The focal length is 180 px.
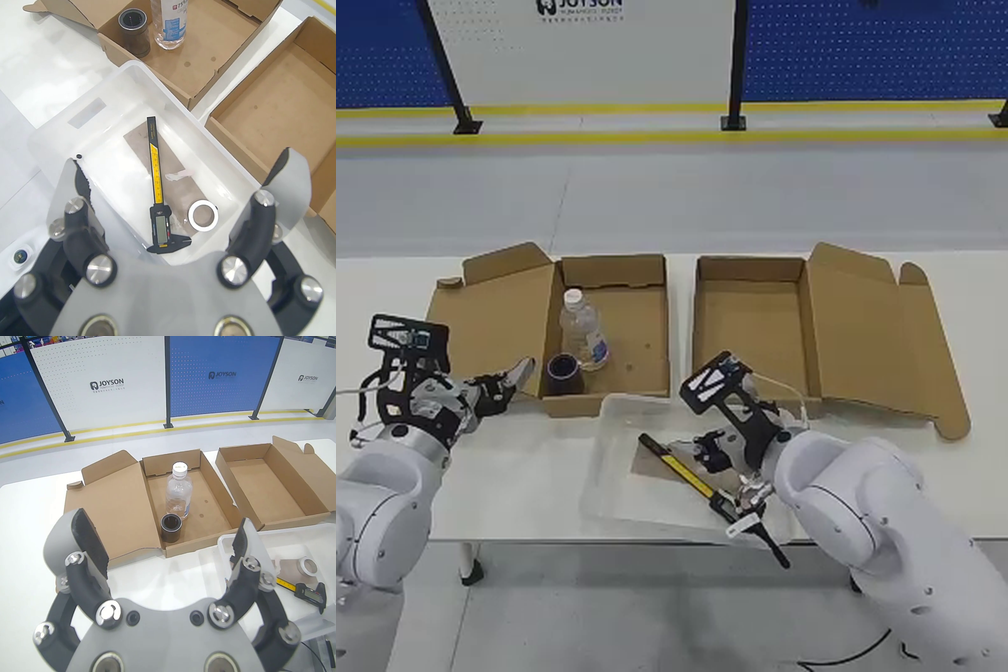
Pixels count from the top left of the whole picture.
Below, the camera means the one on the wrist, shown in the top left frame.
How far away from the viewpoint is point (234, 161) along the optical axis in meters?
0.226

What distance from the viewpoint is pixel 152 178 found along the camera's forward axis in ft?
1.045

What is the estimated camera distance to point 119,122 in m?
0.332

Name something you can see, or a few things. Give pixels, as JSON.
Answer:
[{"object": "shiny silver ring", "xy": [204, 216]}, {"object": "clear plastic bin", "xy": [56, 140]}]

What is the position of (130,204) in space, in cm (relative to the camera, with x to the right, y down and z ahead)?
(-6.4, 6.2, 31.4)

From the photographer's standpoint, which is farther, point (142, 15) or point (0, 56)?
point (0, 56)

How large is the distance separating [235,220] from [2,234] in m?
1.075

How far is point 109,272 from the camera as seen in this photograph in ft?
0.193

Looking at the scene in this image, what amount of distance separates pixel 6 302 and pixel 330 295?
3.099 ft

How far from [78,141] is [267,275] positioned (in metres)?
0.398

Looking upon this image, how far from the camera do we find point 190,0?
1.203 ft

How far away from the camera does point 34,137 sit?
228 mm

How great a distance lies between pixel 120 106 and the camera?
1.030 feet

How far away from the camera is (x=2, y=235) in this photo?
32.86 inches

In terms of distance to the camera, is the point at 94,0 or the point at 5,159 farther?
the point at 5,159

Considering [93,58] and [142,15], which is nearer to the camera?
[142,15]

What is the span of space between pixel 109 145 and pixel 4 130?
96.3 cm

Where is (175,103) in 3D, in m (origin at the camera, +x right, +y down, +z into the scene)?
(0.010, -0.088, 0.235)
